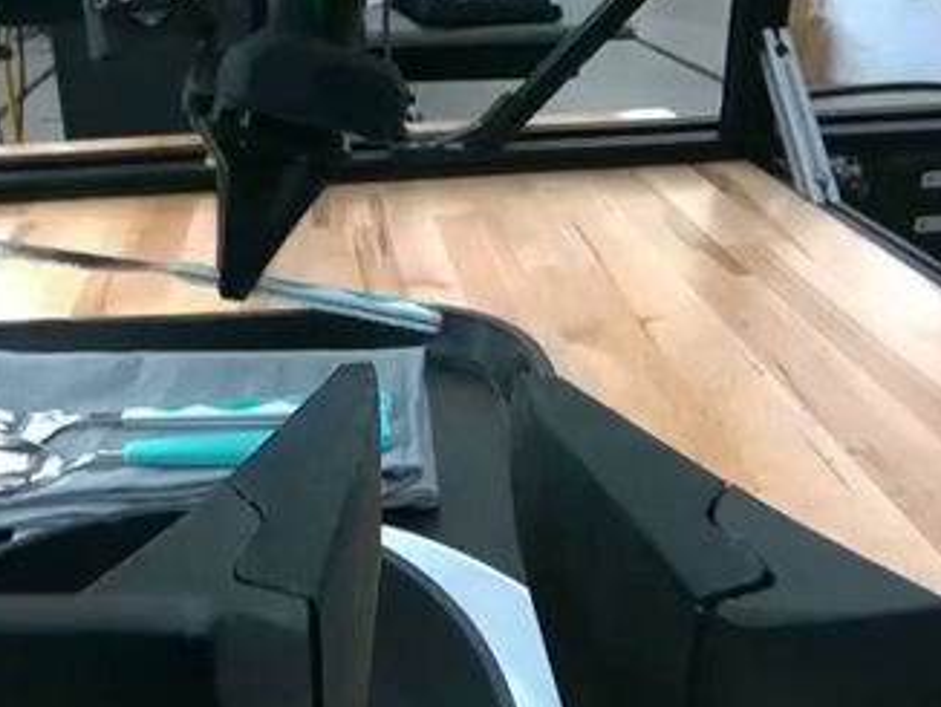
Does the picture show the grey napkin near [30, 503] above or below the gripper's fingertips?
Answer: below
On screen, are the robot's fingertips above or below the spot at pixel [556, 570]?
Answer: above
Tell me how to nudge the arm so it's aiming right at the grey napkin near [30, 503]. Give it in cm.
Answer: left: 13.8, down: 16.2
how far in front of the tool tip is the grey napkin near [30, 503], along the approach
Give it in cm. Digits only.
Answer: 20.6
